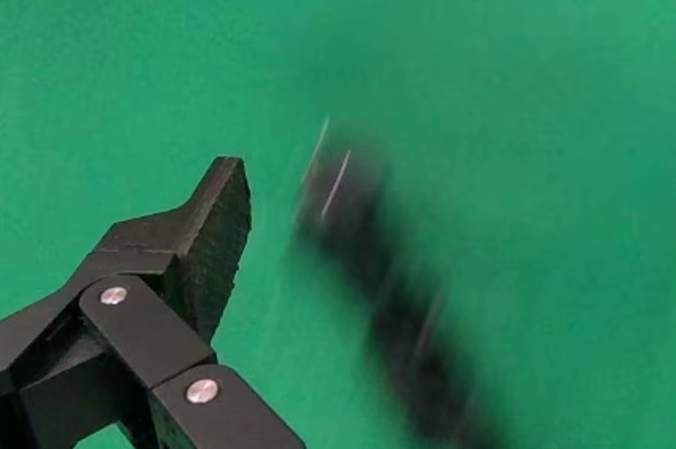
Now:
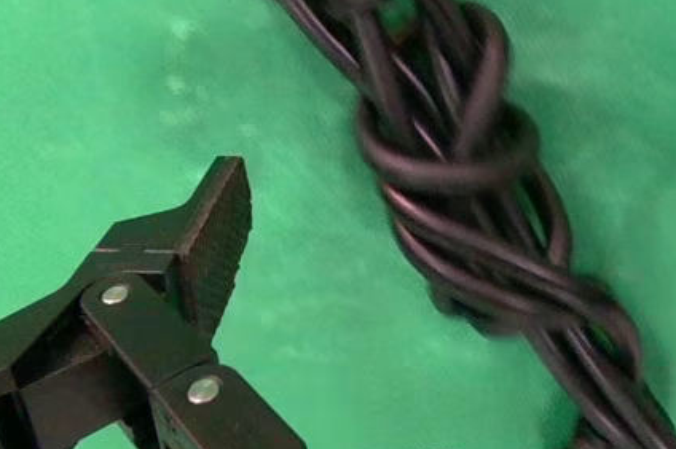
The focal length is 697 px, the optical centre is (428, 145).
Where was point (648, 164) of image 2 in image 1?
[555, 367]
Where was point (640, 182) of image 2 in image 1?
[551, 378]
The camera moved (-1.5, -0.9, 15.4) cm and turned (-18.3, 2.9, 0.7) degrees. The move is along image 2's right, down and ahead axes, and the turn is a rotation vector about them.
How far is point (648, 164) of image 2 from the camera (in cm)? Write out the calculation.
Match in image 1: (555, 367)
Lens distortion: small
Without the rotation = (555, 367) rotated by (18.3, -2.9, -0.7) degrees = (515, 135)
Shift in x = 515 - 648 = -133 px
Pixels from centre = 515 - 428 = 87 px
Depth = (focal length * move right - pixels from centre * move ahead) / shift = (697 * (-1.5) - 87 * 15.4) / (-133) = (-1045.5 - 1339.8) / (-133) = -2385.3 / (-133) = 17.9 cm
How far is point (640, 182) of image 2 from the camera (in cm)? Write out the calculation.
Match in image 1: (551, 378)
Lens distortion: small
Without the rotation = (551, 378) rotated by (18.3, -2.9, -0.7) degrees = (511, 145)
Shift in x = 511 - 640 = -129 px
Pixels from centre = 511 - 428 = 83 px
Depth = (focal length * move right - pixels from centre * move ahead) / shift = (697 * (-1.5) - 83 * 15.4) / (-129) = (-1045.5 - 1278.2) / (-129) = -2323.7 / (-129) = 18.0 cm
